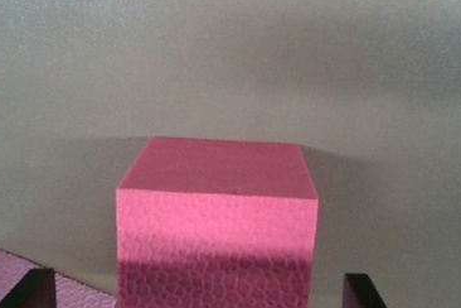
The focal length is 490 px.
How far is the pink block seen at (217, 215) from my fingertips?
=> ~1.4 in
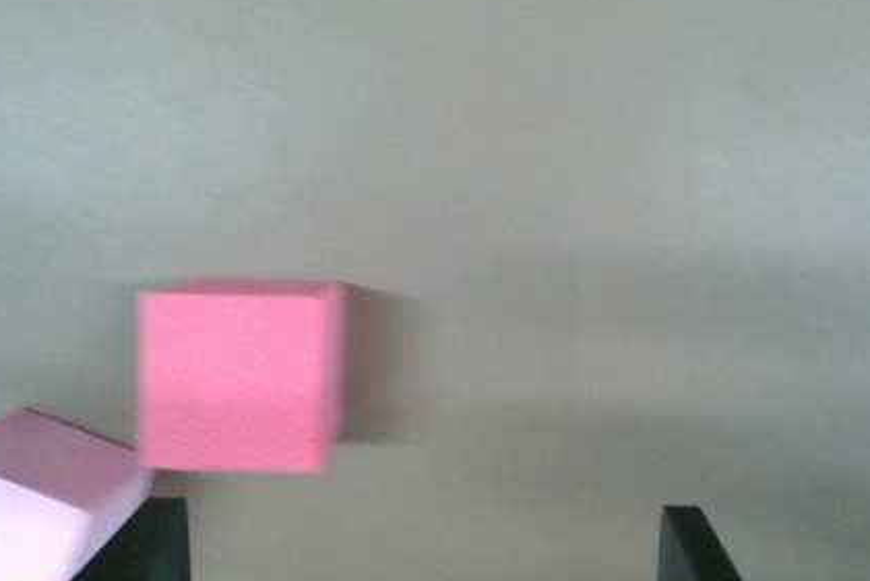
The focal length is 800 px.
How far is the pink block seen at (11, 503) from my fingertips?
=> ~7.2 in
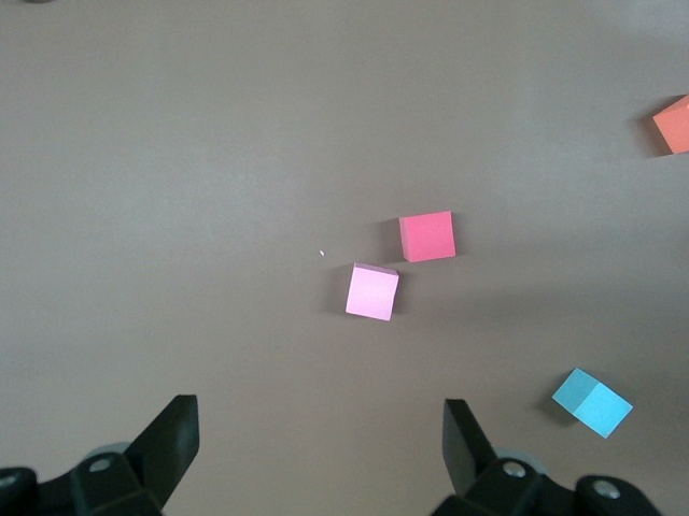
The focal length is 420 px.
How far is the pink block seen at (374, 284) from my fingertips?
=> ~15.5 in
